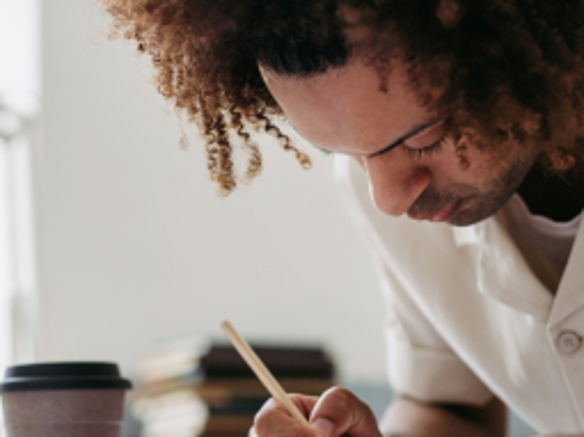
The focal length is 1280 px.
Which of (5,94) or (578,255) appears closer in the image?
(578,255)

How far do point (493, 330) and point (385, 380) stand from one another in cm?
169

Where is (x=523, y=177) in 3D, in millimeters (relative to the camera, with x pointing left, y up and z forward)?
(-212, 38, 1177)

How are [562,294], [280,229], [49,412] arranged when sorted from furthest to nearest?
[280,229] → [562,294] → [49,412]

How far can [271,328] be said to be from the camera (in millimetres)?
2945

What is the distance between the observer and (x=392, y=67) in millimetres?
1016

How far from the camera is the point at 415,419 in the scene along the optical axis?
146 cm

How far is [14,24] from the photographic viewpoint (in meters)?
2.86

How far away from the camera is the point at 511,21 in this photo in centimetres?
101

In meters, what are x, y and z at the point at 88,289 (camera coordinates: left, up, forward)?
(0.44, -0.15, 2.77)

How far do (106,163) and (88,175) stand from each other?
0.05 meters

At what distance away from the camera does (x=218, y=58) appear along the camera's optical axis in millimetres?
1166

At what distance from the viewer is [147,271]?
2.83 metres

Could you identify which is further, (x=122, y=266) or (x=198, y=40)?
(x=122, y=266)

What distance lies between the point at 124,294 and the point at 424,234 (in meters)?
1.51

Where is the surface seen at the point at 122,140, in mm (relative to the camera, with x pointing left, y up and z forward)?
(376, 173, 2845)

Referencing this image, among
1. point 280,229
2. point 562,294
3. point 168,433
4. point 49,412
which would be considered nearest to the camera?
point 49,412

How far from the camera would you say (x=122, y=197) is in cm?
282

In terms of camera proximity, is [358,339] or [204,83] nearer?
[204,83]

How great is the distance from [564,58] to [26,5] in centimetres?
198

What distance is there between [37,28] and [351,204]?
59.0 inches

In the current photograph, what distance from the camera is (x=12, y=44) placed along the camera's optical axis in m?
2.87

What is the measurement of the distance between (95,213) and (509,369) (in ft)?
5.24
